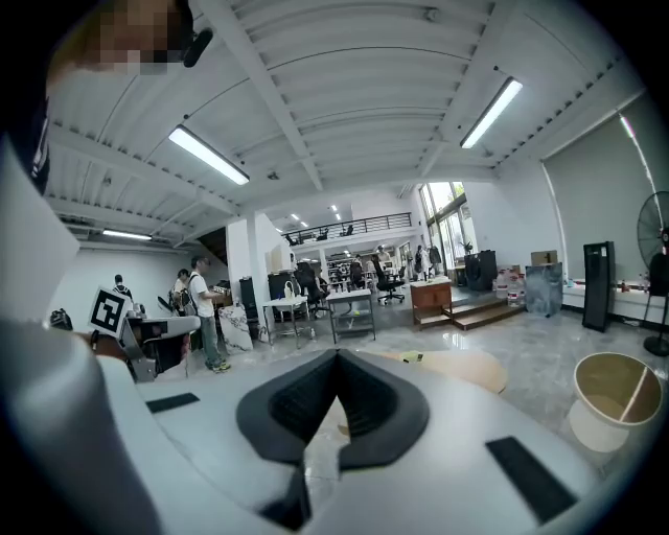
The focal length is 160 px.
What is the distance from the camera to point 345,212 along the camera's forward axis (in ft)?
18.94

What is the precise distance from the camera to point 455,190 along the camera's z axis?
174.01 inches

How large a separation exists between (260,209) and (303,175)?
1168 mm

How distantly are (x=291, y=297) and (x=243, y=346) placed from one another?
1.26m

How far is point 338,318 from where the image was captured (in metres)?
2.66

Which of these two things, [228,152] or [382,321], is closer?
[228,152]

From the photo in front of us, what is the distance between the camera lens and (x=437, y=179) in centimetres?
251.1

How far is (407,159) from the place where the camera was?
7.525 feet

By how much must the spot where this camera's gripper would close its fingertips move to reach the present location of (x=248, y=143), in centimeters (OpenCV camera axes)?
(-111.1, -164.4, 140.5)

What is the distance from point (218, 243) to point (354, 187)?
4.08 meters

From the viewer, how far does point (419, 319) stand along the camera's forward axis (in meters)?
2.45

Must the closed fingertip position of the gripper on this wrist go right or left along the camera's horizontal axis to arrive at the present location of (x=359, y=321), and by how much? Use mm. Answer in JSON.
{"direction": "right", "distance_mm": 407}

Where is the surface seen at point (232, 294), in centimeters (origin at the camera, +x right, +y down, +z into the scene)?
(-242.9, 56.1, 325.3)

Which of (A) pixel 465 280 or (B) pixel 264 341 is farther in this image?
(A) pixel 465 280

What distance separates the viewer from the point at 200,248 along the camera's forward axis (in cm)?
432.9

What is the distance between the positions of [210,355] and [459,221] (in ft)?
23.81

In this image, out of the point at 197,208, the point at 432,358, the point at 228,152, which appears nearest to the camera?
the point at 432,358

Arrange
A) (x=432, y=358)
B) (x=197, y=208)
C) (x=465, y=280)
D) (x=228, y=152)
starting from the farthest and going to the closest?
(x=465, y=280) > (x=197, y=208) > (x=228, y=152) > (x=432, y=358)

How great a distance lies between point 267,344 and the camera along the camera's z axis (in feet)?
8.79

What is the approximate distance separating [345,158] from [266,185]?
148.7cm

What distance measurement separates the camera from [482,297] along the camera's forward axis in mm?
2426

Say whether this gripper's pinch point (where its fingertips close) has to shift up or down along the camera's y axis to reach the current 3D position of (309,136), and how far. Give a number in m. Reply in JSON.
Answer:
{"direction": "up", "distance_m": 1.771}

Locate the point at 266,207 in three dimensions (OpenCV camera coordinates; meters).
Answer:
(-1.441, -1.270, 2.914)

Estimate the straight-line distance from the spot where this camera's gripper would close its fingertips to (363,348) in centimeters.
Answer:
238.5

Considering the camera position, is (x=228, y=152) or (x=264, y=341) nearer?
(x=228, y=152)

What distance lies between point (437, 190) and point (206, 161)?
700.8cm

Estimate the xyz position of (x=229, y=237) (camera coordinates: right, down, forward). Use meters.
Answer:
(-2.567, -0.771, 3.296)
